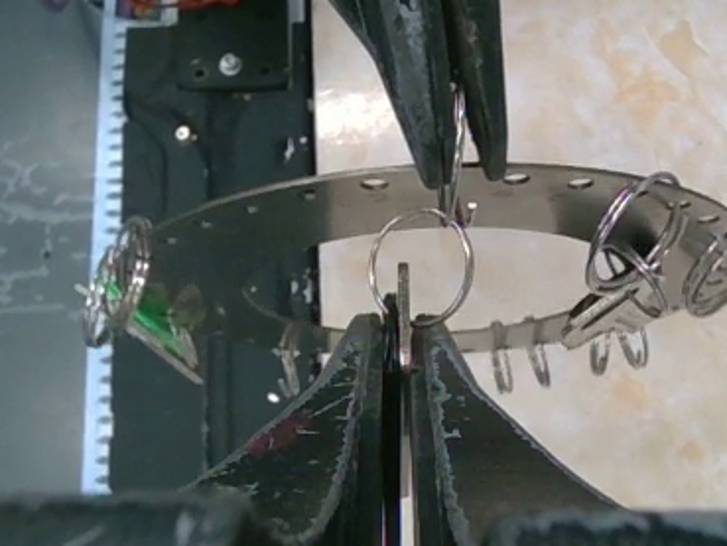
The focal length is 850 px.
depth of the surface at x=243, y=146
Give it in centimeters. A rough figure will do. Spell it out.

fifty-three centimetres

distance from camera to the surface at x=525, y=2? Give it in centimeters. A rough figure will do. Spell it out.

fifty-five centimetres

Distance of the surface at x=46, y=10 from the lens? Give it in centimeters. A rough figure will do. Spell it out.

fifty-five centimetres

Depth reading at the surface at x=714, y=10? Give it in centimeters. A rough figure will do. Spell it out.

fifty-five centimetres

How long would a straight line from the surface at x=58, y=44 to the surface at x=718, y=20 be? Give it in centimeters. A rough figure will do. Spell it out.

forty-three centimetres

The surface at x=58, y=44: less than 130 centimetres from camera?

yes

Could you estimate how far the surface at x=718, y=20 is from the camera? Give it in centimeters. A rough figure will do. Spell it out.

fifty-five centimetres

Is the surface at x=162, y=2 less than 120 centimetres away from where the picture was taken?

yes

